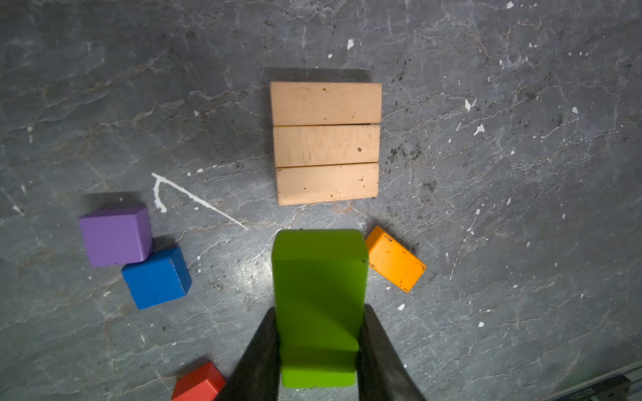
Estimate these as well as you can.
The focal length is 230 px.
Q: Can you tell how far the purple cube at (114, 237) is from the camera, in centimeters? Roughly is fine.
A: 14 centimeters
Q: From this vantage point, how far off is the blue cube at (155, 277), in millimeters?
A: 152 millimeters
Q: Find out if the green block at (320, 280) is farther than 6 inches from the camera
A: no
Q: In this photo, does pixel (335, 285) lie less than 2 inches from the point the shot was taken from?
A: no
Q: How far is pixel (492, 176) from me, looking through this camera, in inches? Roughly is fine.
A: 8 inches
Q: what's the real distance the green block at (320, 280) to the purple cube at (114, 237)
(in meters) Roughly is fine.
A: 0.14 meters
